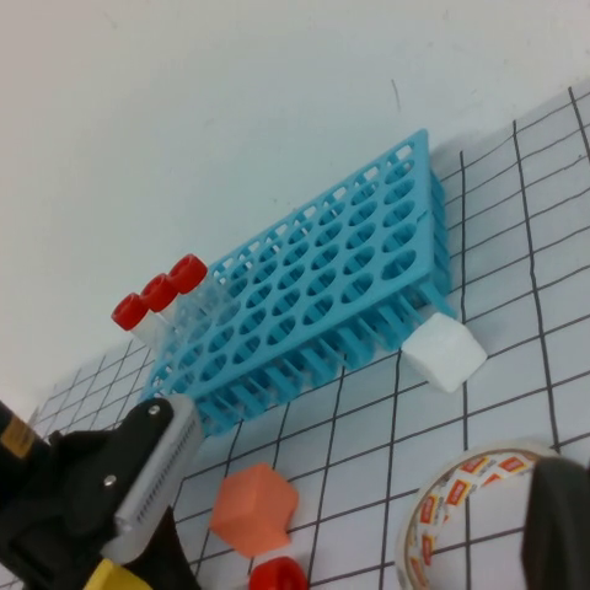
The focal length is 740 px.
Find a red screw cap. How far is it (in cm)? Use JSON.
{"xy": [191, 271], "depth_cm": 50.9}
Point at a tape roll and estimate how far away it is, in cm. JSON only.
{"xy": [491, 464], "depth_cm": 33.5}
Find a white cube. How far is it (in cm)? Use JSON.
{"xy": [441, 349], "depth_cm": 39.2}
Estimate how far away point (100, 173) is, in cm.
66.8
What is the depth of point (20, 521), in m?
0.321
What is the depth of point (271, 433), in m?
0.483
